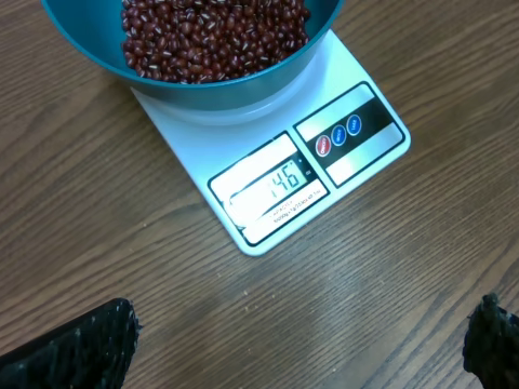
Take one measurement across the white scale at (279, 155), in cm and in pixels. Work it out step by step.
True size ≈ 15.0 cm
Opposite edges: (191, 177), (358, 62)
Size in pixels = sqrt((358 - 191)^2 + (177 - 62)^2) = 203 px
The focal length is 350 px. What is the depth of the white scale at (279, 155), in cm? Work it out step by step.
Depth = focal length * true size / size in pixels = 350 * 15.0 / 203 = 25.9 cm
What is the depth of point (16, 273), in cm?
23.7
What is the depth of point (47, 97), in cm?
26.7
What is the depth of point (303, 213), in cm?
24.6
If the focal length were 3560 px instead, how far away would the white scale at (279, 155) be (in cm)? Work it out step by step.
Depth = focal length * true size / size in pixels = 3560 * 15.0 / 203 = 263.1 cm
